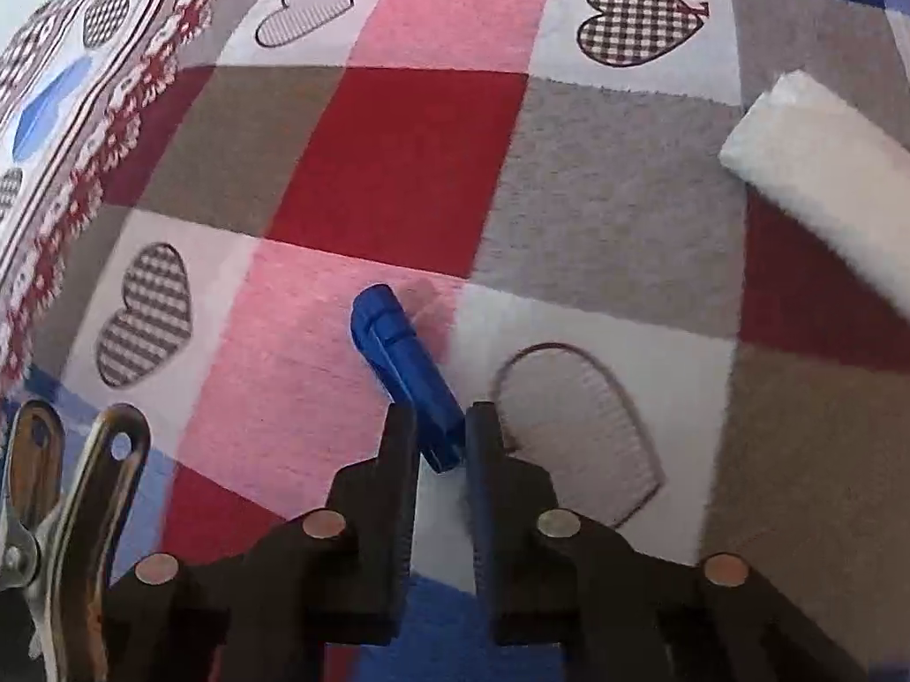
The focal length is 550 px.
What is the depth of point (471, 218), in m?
0.160
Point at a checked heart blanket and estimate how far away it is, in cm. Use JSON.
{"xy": [620, 183], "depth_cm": 15.3}
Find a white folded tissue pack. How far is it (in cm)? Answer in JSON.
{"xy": [846, 197], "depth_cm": 11.9}
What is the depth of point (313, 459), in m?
0.141
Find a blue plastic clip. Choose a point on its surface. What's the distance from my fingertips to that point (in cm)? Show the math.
Where the fingertips would meet: pixel (450, 430), depth ~ 12.9 cm
Blue plastic clip: pixel (399, 359), depth ~ 13.7 cm
Ahead = object depth - fingertip depth = 13.7 - 12.9 = 0.8 cm
Right of the fingertips ~ -1.3 cm
Down from the fingertips ~ -1.6 cm
Total distance = sqrt(ahead**2 + right**2 + down**2) = sqrt(0.8**2 + (-1.3)**2 + (-1.6)**2) = 2.2 cm
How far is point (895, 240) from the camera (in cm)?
11.0
